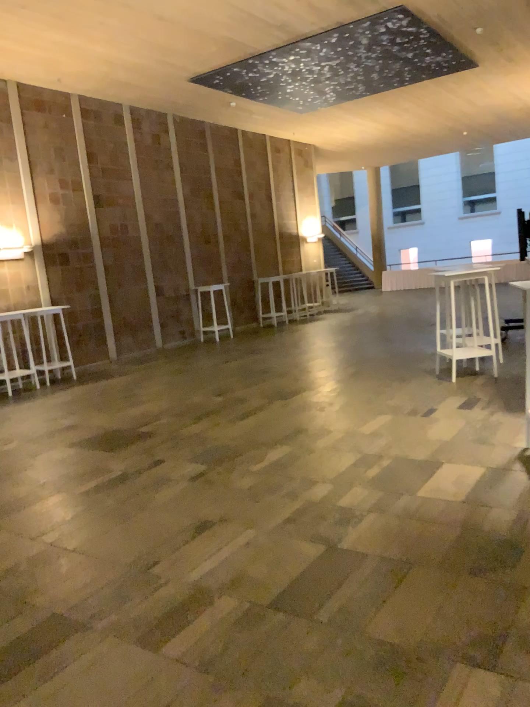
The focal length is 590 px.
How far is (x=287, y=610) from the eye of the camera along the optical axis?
8.31 feet

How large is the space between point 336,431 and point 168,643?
2.77 metres

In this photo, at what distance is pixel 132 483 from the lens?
13.9ft

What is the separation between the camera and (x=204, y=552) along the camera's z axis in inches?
122

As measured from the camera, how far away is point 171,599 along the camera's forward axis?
2.70 meters

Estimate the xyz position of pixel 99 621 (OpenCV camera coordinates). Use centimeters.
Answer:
(-72, 121, 259)

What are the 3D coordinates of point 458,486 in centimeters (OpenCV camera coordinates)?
(119, 86, 362)

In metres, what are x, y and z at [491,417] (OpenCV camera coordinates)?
(1.88, 0.59, 4.88)

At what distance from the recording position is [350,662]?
2.17 metres

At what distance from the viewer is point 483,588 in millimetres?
2559

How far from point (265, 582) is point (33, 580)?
1.21 metres

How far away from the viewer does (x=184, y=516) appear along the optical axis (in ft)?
11.8

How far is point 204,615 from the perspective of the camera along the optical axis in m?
2.56

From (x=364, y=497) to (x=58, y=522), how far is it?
192 cm

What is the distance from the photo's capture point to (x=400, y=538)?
306cm

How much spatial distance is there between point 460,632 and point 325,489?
1.56m
